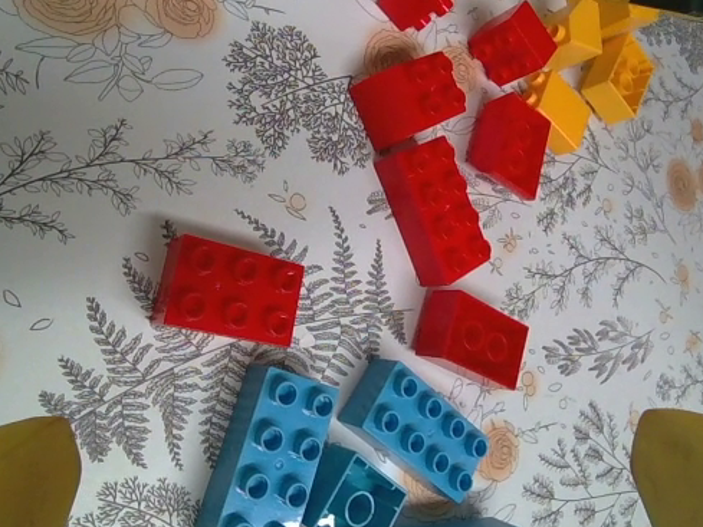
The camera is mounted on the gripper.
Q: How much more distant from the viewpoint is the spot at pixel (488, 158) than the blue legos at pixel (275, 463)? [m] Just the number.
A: 0.075
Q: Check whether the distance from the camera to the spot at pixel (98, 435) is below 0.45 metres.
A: Yes.
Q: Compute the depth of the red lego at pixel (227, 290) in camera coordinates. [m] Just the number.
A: 0.196
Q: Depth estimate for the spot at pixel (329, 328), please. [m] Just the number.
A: 0.240
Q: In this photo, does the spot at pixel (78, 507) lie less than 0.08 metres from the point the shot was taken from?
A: No.
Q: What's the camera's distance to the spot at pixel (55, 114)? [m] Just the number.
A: 0.188
